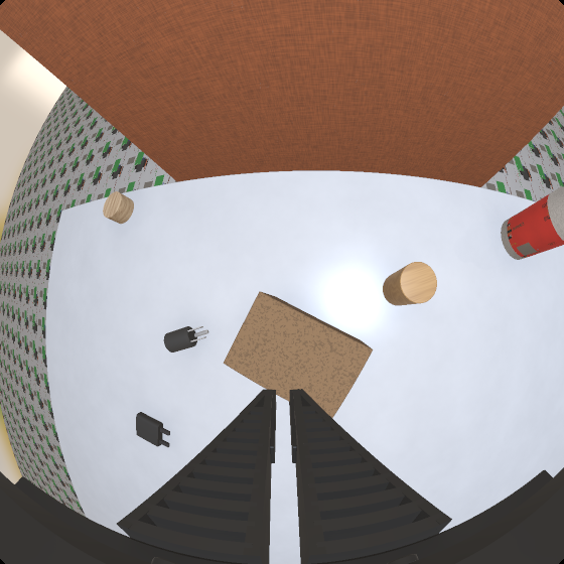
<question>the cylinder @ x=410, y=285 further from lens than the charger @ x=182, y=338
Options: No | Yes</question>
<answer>No</answer>
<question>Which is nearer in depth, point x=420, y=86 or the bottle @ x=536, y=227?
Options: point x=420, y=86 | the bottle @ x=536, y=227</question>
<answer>the bottle @ x=536, y=227</answer>
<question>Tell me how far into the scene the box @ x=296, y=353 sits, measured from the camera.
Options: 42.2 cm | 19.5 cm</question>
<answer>19.5 cm</answer>
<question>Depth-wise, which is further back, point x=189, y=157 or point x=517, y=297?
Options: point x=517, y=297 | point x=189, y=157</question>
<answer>point x=189, y=157</answer>
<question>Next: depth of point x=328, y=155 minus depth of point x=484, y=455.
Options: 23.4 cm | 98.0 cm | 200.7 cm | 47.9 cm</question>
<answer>47.9 cm</answer>
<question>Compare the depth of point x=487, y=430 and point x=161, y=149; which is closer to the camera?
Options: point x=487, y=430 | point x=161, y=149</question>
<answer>point x=487, y=430</answer>
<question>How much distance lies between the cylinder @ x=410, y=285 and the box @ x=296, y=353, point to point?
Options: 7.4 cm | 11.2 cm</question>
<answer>11.2 cm</answer>
